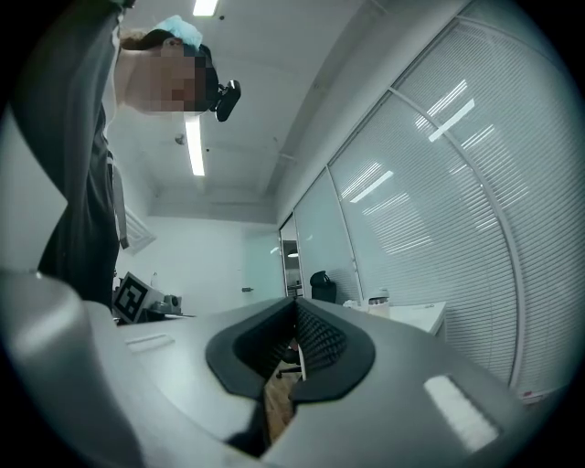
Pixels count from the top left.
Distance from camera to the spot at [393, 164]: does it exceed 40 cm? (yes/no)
Yes.
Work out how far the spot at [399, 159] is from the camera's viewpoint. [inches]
Roughly 32.6 in.
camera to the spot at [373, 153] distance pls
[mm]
Roughly 1048 mm.
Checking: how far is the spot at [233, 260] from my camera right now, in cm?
Roughly 266.5 cm.
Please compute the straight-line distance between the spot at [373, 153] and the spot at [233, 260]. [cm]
Roughly 285.2 cm.
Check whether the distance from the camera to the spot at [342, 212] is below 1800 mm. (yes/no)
Yes.
